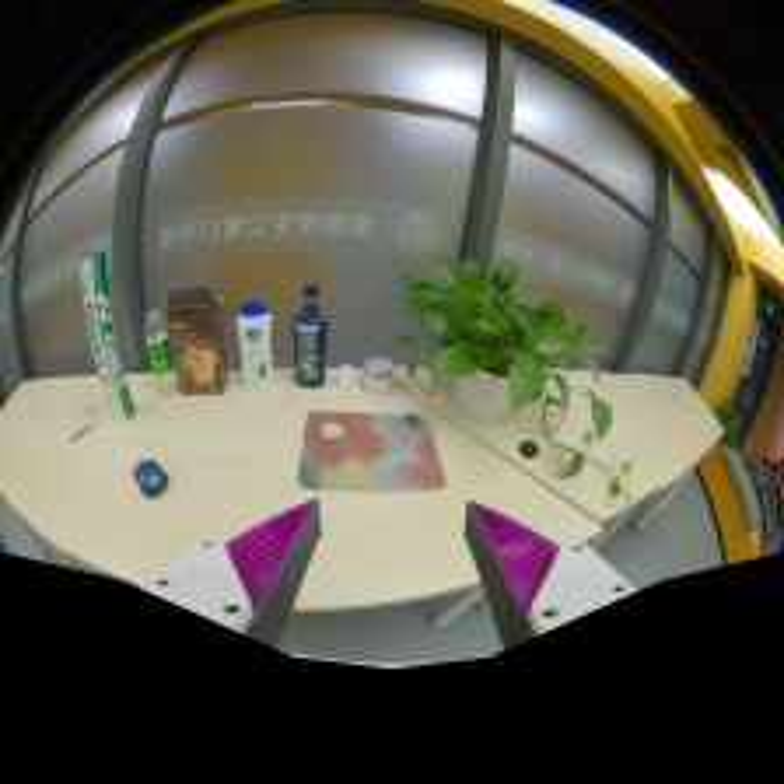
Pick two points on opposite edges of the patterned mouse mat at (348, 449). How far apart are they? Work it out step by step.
Real size ≈ 25.4 cm
Opposite edges: (302, 449), (435, 449)
Size in pixels = 435 - 302 = 133 px
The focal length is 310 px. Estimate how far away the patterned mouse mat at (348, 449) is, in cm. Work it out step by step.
Distance = focal length * real size / size in pixels = 310 * 25.4 / 133 = 59.2 cm
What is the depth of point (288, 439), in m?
0.559
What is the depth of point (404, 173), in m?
0.640
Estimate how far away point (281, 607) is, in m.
0.081
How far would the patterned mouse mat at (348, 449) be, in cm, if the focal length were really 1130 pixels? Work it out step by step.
Distance = focal length * real size / size in pixels = 1130 * 25.4 / 133 = 215.8 cm
